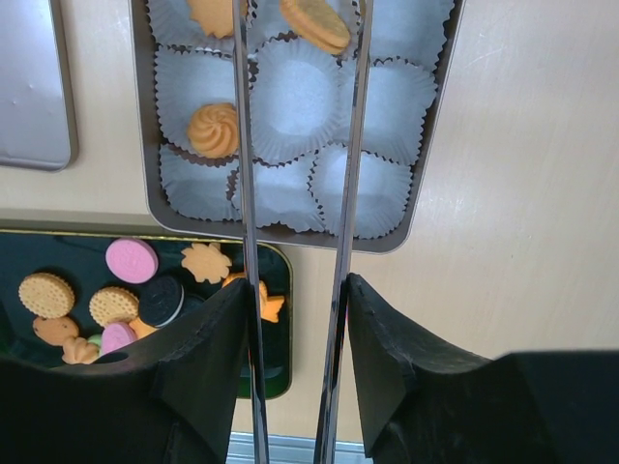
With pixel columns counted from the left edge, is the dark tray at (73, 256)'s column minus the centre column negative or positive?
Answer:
negative
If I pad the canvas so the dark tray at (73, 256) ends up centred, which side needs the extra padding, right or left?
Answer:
left
